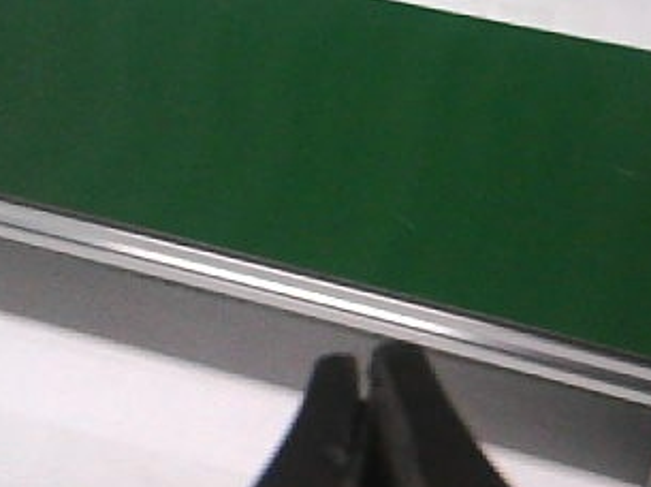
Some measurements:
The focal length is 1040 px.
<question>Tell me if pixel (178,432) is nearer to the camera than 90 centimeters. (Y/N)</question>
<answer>Y.</answer>
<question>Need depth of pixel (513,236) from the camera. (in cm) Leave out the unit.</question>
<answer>34.3</answer>
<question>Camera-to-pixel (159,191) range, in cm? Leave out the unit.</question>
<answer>36.0</answer>
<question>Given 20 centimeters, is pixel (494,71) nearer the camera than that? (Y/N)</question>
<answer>N.</answer>
